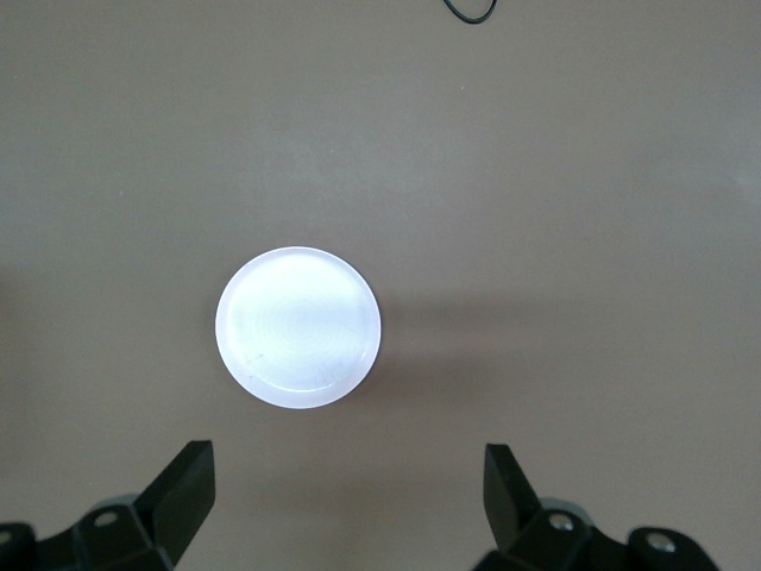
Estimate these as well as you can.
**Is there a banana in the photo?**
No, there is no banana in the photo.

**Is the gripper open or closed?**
The gripper is open, with a wide gap between its two fingers.

**For this frame, decide whether the end effector is aligned with the white plate located at 299,327 to within 0.04 meters. Format: JSON**
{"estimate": false}

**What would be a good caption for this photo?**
A robot gripper's black fingers near a round white plate on a plain grey-brown surface.

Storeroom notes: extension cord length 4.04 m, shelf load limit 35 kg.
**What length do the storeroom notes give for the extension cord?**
The notes give the extension cord's length as 4.04 m.

